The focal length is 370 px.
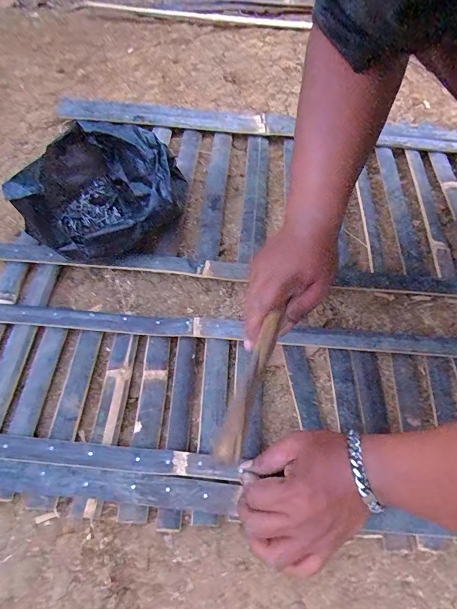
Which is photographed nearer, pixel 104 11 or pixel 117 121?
pixel 117 121

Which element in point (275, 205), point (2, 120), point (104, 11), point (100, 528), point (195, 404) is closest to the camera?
point (100, 528)

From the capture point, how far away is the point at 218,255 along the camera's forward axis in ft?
1.742

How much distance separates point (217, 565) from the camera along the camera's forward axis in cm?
34.7

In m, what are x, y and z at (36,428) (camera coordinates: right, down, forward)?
(-0.209, 0.135, 0.401)

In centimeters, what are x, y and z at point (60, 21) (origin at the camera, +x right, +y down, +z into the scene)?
(-39.9, -67.1, 87.1)

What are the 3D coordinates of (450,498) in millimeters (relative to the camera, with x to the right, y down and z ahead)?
(142, 125, 235)

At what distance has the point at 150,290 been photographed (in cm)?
50.2

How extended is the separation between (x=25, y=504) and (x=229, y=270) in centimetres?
34.1

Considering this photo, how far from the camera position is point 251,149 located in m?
0.643

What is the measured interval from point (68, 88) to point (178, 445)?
2.308 ft

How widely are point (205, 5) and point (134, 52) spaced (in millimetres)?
307

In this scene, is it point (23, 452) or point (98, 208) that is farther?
point (98, 208)

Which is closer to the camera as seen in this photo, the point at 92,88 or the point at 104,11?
the point at 92,88

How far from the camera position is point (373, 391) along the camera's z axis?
434 millimetres

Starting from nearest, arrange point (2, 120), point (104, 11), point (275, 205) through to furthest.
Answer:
point (275, 205) < point (2, 120) < point (104, 11)

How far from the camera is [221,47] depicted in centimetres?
82.5

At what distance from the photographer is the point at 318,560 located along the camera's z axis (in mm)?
314

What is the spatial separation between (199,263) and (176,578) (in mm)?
347

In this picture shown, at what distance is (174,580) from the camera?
13.40 inches

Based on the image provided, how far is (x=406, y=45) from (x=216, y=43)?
64.3cm

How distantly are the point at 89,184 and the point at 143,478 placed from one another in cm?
40.6

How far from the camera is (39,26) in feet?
2.805
